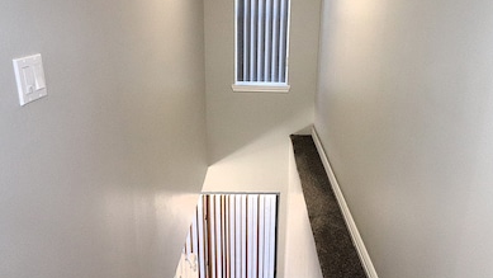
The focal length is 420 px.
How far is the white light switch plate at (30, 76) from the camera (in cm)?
101.5
